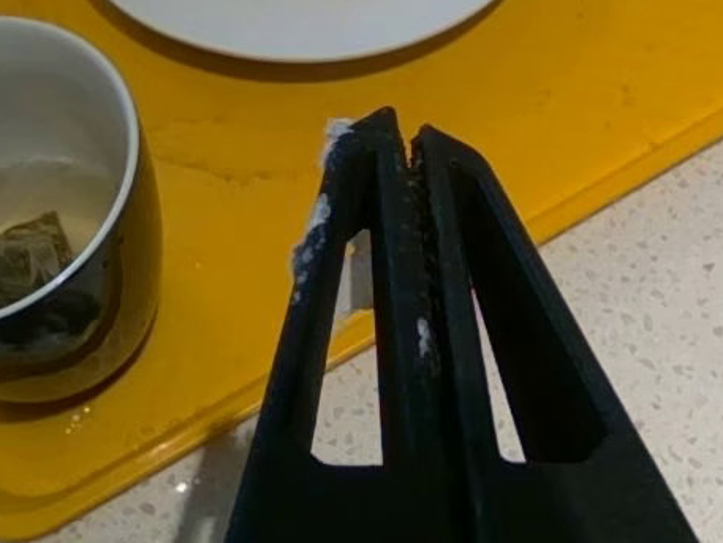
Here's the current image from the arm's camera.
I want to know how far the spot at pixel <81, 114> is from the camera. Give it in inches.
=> 11.3 in
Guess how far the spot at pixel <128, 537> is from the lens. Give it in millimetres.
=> 309 mm
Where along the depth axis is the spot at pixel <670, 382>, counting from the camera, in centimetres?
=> 33.5 cm
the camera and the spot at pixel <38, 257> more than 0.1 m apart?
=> yep
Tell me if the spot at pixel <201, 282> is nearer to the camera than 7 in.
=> nope
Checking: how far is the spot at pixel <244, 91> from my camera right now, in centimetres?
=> 37.7 cm
